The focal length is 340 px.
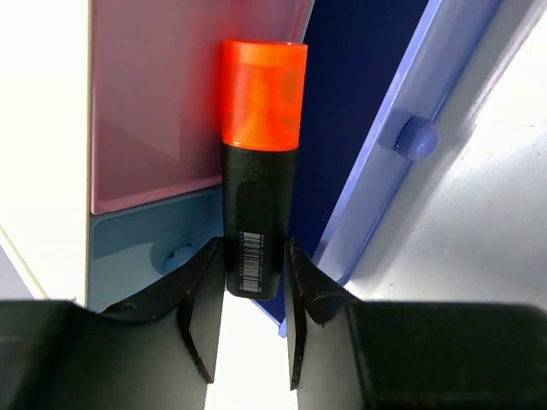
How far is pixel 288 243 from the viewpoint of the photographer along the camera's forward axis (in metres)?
0.135

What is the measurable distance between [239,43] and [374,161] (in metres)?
0.072

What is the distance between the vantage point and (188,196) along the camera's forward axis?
0.413 ft

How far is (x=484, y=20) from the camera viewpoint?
14.4cm

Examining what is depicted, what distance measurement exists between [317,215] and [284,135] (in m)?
0.131

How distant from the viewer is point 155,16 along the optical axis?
0.082 meters

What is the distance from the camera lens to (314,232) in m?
0.243

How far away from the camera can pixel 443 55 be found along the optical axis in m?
0.130

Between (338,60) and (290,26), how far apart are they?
9.2 centimetres

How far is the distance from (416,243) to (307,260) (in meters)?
0.112

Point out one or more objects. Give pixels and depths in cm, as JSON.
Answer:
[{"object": "open blue-purple drawer", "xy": [444, 85], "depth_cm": 15.6}]

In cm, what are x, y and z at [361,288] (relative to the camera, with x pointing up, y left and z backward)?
(-5.5, -6.5, -22.8)

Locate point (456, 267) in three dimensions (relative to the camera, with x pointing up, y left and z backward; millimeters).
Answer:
(-33, -106, -186)

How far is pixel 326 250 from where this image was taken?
159 millimetres

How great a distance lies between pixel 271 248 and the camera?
0.453ft

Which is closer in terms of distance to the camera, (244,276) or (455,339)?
(455,339)

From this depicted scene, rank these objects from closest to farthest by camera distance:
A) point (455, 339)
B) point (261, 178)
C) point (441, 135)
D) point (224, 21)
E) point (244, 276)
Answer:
1. point (455, 339)
2. point (224, 21)
3. point (261, 178)
4. point (244, 276)
5. point (441, 135)

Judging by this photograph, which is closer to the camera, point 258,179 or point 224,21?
point 224,21
